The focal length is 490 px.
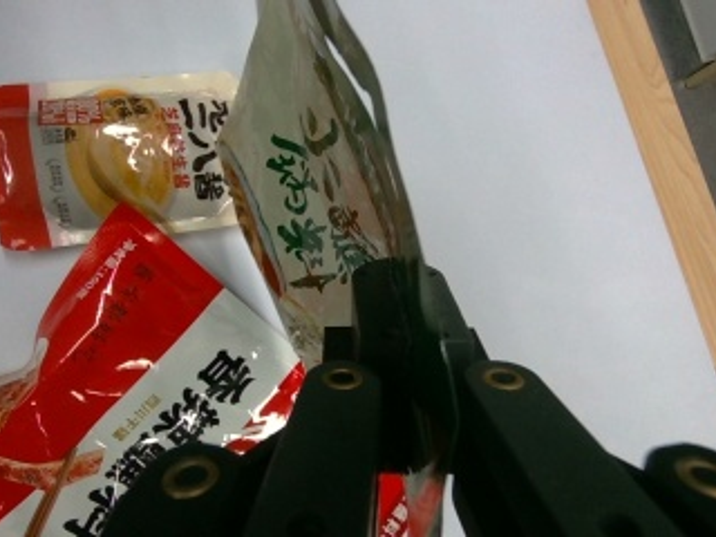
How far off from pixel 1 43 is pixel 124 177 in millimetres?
105

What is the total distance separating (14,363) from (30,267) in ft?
0.156

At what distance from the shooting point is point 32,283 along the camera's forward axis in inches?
9.41

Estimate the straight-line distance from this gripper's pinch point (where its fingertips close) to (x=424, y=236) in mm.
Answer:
203

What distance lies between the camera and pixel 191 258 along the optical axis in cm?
25.5

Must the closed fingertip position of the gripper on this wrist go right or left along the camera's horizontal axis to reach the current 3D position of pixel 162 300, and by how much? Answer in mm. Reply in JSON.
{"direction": "left", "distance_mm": 105}

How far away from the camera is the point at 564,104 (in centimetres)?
36.7

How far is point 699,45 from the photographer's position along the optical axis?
4.155 feet

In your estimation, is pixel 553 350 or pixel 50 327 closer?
pixel 50 327

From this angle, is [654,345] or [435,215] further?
[654,345]

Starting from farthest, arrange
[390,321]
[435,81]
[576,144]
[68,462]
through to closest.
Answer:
[576,144], [435,81], [68,462], [390,321]

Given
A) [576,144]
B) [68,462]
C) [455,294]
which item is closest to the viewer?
[68,462]

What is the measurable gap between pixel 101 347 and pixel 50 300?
4.4 centimetres

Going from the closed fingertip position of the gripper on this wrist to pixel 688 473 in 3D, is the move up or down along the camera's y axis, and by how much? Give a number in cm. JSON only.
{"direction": "down", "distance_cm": 1.6}

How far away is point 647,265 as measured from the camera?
36.0 cm

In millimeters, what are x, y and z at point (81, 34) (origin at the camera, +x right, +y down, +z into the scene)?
(-156, -133, 270)

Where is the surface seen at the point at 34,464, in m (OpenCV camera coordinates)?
(-0.140, 0.085, 0.207)

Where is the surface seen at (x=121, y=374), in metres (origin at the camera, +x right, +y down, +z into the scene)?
(-0.112, 0.050, 0.228)

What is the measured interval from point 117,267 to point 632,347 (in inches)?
13.08

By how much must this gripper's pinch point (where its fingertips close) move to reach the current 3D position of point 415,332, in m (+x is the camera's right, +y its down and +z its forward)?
(0.002, 0.004, -0.032)

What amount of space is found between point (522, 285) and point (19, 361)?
29.1cm

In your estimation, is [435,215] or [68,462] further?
[435,215]

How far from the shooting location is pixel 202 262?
266 mm

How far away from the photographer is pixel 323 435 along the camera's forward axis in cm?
5.7

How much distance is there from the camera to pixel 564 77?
1.223 feet

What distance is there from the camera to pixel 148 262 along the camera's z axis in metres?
0.242

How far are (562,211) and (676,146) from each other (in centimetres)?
16.4
